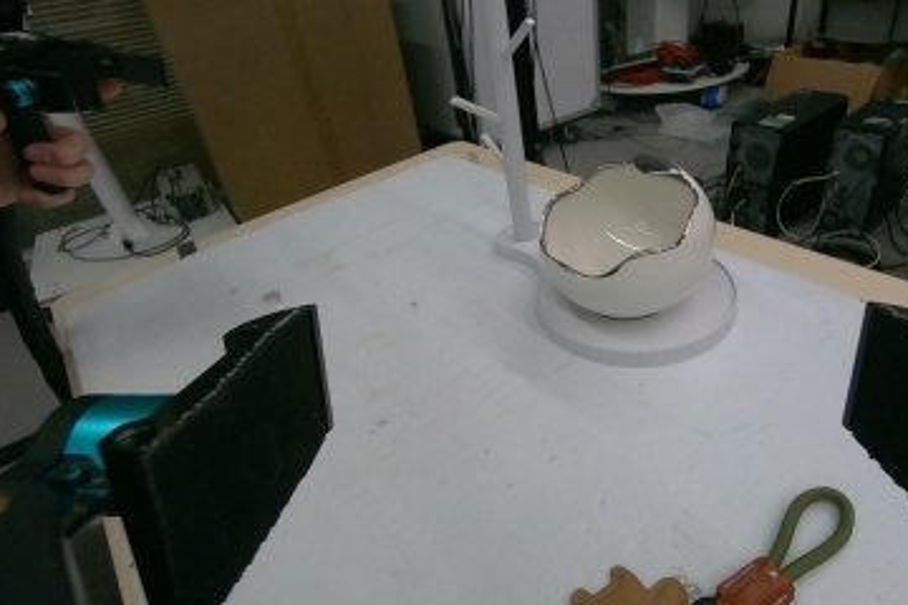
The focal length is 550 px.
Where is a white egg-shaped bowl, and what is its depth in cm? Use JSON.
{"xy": [629, 225], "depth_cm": 46.3}
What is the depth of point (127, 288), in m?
0.597
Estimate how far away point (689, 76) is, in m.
2.823
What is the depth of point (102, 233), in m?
2.160
